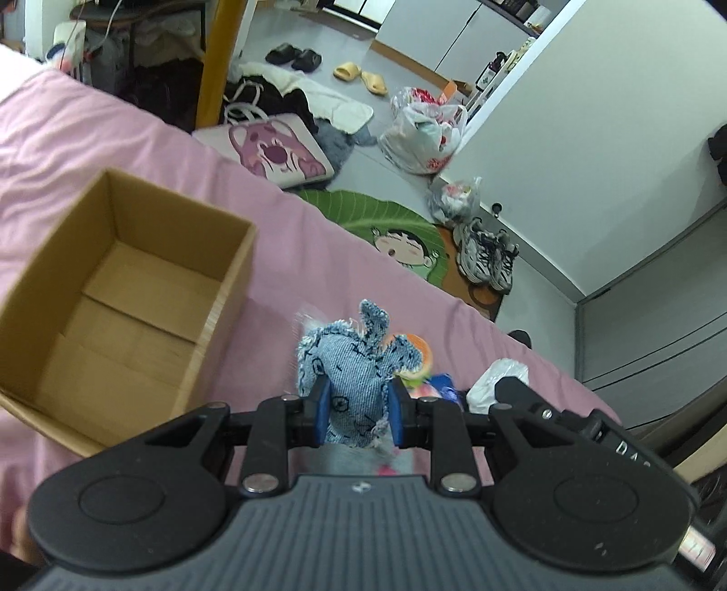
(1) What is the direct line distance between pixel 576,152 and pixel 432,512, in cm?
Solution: Close to 120.4 centimeters.
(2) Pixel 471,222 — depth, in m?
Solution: 1.067 meters or so.
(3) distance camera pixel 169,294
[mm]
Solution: Estimated at 261 millimeters.
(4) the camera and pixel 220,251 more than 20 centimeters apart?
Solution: yes
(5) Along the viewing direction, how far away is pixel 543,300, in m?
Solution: Looks like 1.216 meters.
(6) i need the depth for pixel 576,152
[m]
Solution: 0.867 meters.
